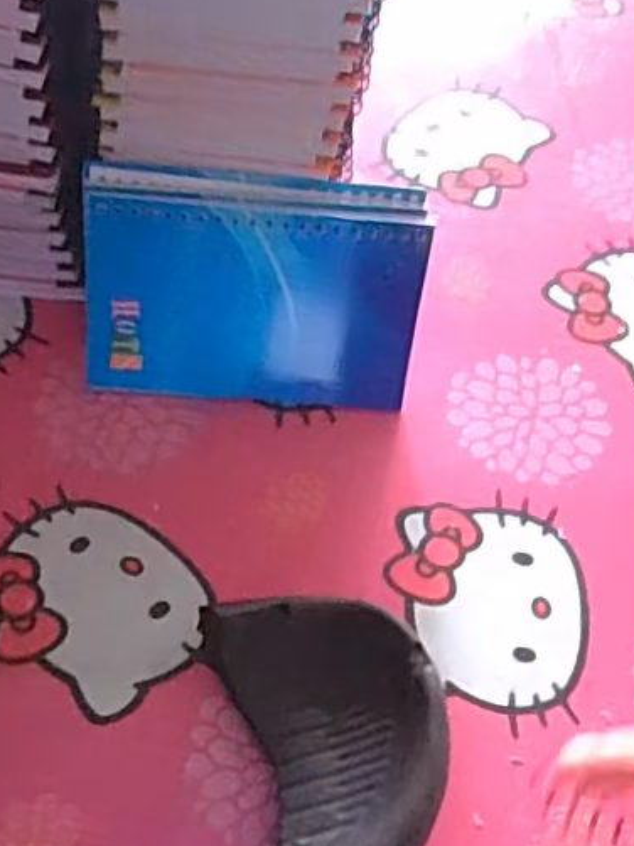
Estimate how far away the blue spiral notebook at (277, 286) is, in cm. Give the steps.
Endpoints: (83, 275), (419, 305)
Actual size ≈ 13.5 cm
Size in the image = √((419 − 83)² + (305 − 275)²) = 337 px
Focal length ≈ 960 px
Distance from the camera = focal length × actual size ÷ size in the image = 960 × 13.5 ÷ 337 = 38.5 cm
